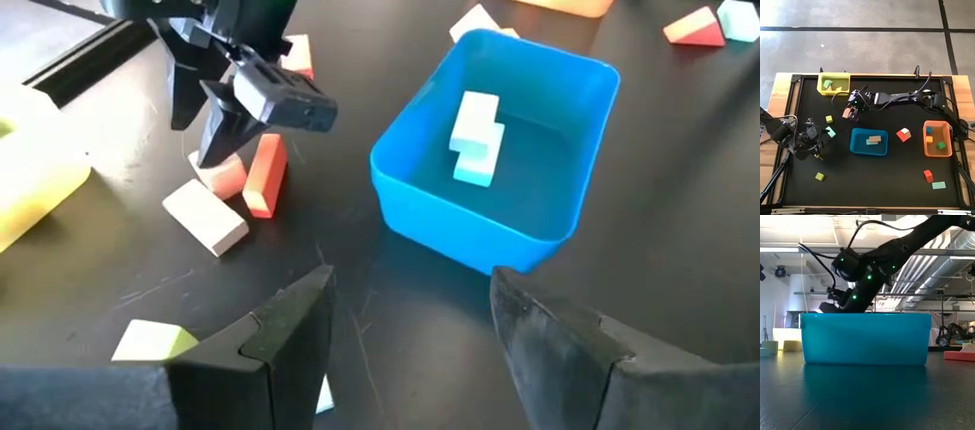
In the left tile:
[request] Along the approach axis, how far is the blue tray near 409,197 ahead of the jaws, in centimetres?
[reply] 12.5 cm
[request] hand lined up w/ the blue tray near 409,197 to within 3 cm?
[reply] yes
